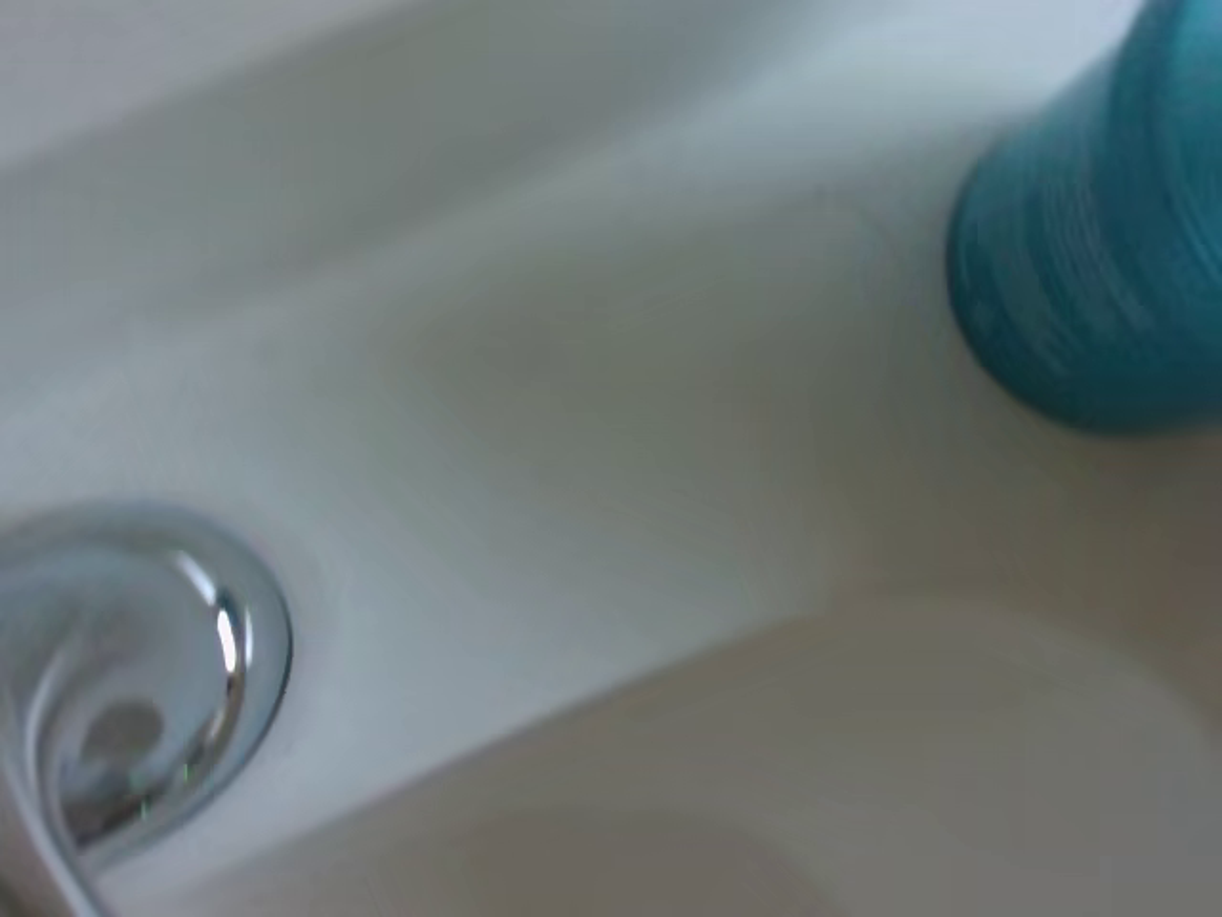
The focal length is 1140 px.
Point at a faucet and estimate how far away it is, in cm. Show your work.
Pixel: (146, 639)
Edges: (146, 505), (146, 843)
Size in pixels = 843 − 505 = 338 px
Actual size ≈ 5.2 cm
Depth = focal length × actual size / size in pixels = 1140 × 5.2 / 338 = 17.5 cm
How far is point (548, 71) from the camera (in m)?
0.193
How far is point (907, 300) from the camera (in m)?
0.202
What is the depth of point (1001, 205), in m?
0.186
